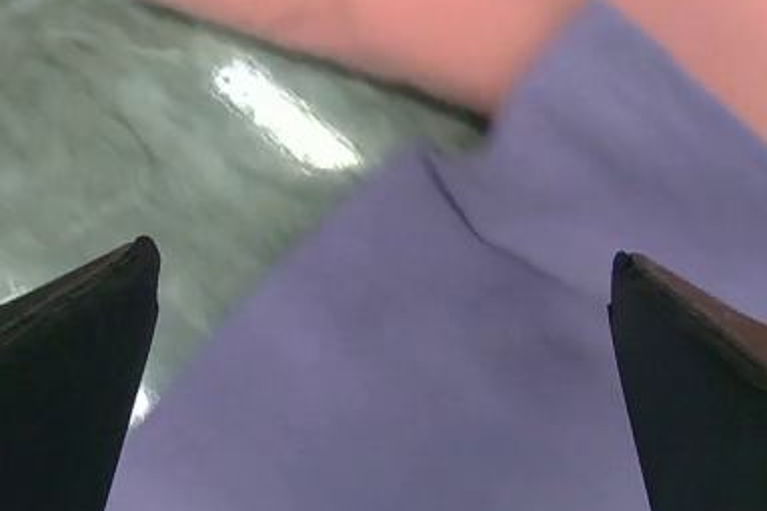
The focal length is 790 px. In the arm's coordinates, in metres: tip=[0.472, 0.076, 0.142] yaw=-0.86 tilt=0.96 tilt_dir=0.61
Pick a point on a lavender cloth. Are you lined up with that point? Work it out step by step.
Lavender cloth: pixel (391, 459)
Going straight down, the gripper lands at: (345, 249)
Offset right in the image ≈ 0.018 m
Offset up in the image ≈ -0.073 m
Image right, in the arm's axes = (cos(yaw), sin(yaw)) = (cos(-0.86), sin(-0.86)) = (0.652, -0.758)
Image up, in the arm's axes = (-sin(yaw), cos(yaw)) = (0.758, 0.652)
Move = offset right · image right + offset up · image up = 0.018 · (0.652, -0.758) + (-0.073) · (0.758, 0.652) = (-0.044, -0.061) m
Goal = tip + move = (0.472, 0.076) + (-0.044, -0.061) = (0.428, 0.015) m
Distance to move = √((-0.044)² + (-0.061)²) = 0.075 m
Lined up (within 0.02 m)? 0.075 ≥ 0.02, so no
